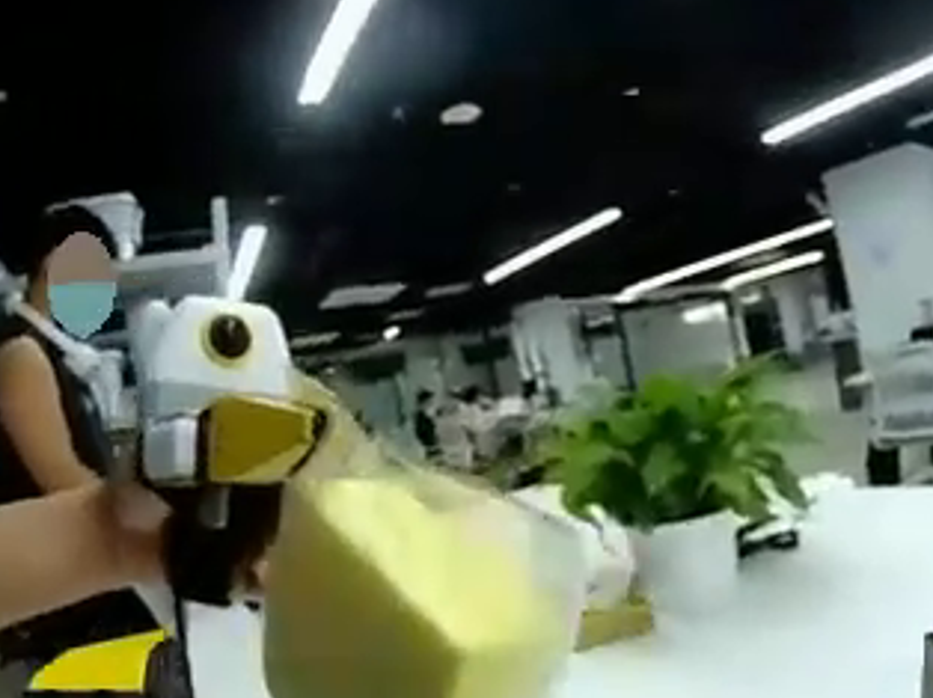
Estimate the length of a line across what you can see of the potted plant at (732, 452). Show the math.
Real span ~ 26.9 cm
Edge pixels: (624, 524), (795, 411)
Span in pixels = sqrt((795 - 624)**2 + (524 - 411)**2) = 205 px
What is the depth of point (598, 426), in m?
0.801
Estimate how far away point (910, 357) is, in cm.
299.6
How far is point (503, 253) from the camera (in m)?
5.555
